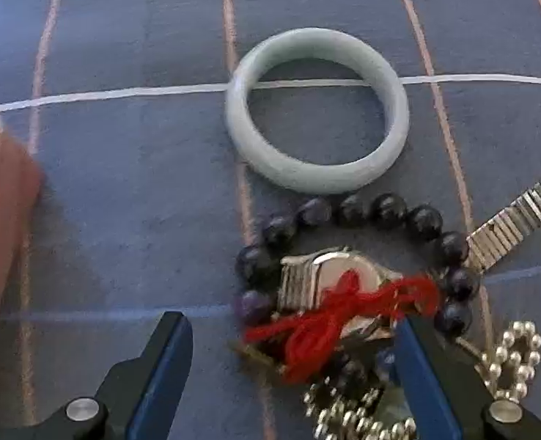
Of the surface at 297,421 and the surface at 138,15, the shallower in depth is the surface at 297,421.
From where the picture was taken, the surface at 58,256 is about sixteen centimetres away.
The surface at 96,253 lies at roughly sixteen centimetres from the camera.
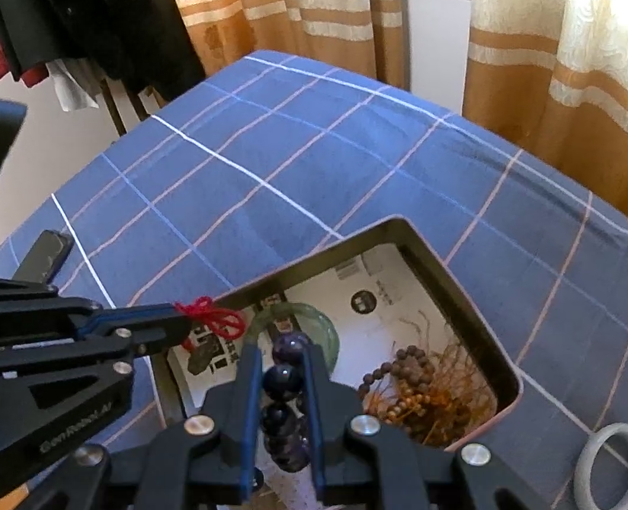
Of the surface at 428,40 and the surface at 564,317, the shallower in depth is the surface at 564,317.
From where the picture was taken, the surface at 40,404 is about eight centimetres away.
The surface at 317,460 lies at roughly seven centimetres from the camera.
